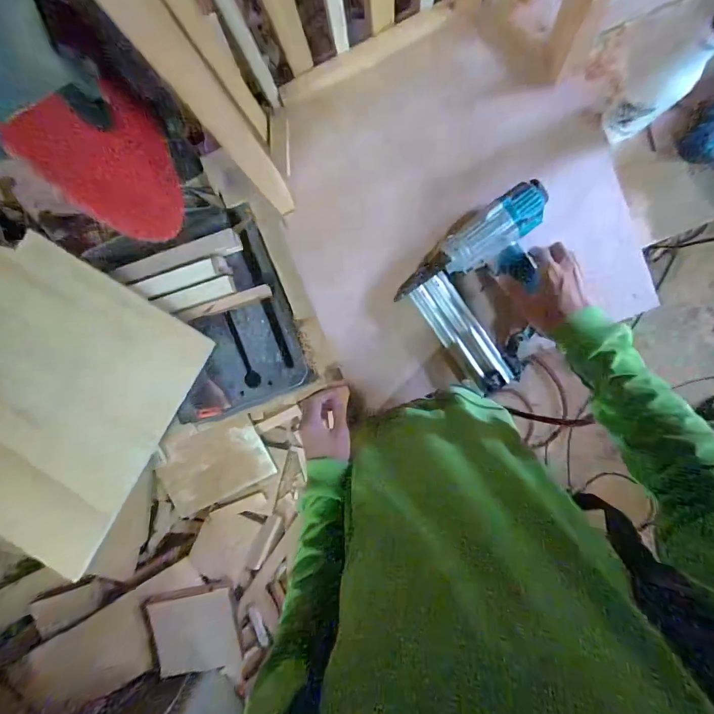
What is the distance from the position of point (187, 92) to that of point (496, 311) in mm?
464

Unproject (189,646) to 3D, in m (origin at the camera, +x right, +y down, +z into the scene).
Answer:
(-0.562, 0.971, 1.253)

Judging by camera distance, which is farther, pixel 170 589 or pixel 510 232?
pixel 170 589

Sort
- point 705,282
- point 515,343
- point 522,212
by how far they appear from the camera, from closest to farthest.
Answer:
1. point 522,212
2. point 515,343
3. point 705,282

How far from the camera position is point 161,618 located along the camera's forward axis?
126.1cm

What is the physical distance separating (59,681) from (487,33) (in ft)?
6.911

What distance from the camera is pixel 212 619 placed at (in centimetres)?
127.3

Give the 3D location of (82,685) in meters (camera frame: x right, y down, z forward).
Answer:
(-0.932, 1.113, 1.267)

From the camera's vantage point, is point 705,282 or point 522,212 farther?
point 705,282

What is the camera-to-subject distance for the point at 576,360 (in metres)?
0.442

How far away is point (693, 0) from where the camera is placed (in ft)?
1.661

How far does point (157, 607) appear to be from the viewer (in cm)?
126.1

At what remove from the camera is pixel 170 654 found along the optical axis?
1.247 metres

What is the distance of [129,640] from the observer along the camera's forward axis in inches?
50.91

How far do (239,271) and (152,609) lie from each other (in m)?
1.273

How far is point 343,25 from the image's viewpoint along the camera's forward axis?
48.7 centimetres

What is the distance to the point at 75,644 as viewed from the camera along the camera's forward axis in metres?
1.289

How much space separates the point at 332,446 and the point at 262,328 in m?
0.236

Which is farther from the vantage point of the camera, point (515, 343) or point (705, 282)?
point (705, 282)

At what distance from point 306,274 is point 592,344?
1.357ft

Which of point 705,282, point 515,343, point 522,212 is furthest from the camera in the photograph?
point 705,282

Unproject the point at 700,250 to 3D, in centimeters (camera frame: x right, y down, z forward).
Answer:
(109.7, -34.0, 119.3)

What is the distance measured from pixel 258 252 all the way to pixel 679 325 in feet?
4.513
